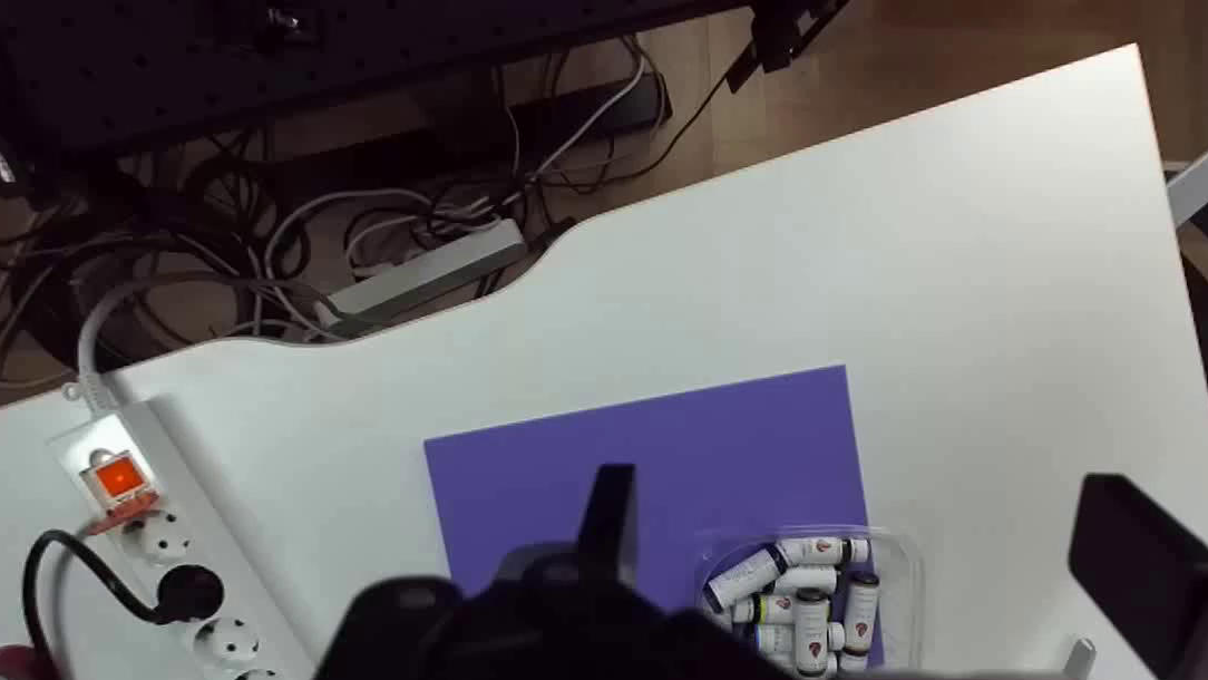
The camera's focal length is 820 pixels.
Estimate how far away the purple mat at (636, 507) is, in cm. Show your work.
Real span ≈ 32.4 cm
Edge pixels: (445, 543), (859, 467)
Span in the image = √((859 - 445)² + (543 - 467)²) = 421 px
Distance from the camera = focal length · real span / span in the image = 820 · 32.4 / 421 = 63.1 cm
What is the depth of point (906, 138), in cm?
63.3
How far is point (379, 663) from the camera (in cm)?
9.4
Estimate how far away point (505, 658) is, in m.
0.11
